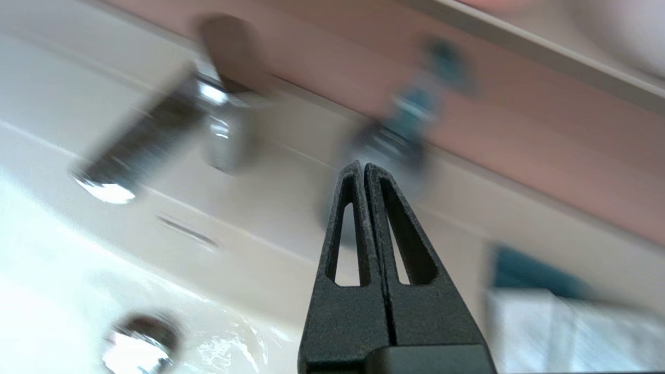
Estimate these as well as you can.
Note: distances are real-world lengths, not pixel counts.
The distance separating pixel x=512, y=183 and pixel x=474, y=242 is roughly 3 in.
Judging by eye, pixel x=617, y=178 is 11 in from the camera.
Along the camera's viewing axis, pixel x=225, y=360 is 15 in out.
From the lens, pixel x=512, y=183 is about 13 in away.
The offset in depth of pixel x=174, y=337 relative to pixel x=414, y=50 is 4 in.
